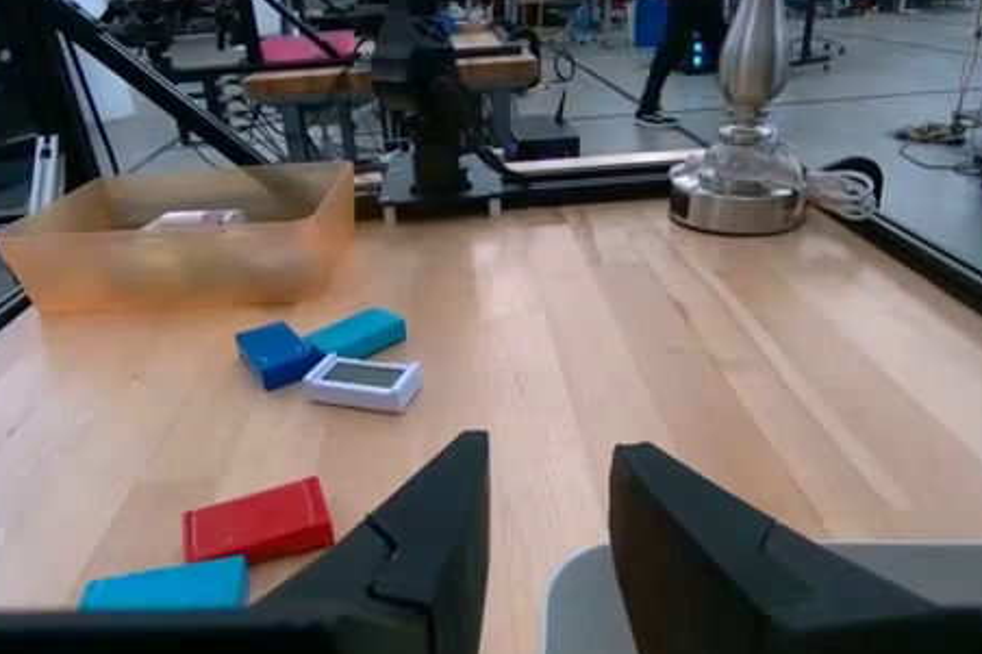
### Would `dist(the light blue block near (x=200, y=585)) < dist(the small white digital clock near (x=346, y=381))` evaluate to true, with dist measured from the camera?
Yes

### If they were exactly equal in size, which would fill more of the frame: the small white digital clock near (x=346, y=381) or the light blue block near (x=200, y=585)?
The light blue block

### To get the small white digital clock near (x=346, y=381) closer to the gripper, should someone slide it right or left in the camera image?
Right

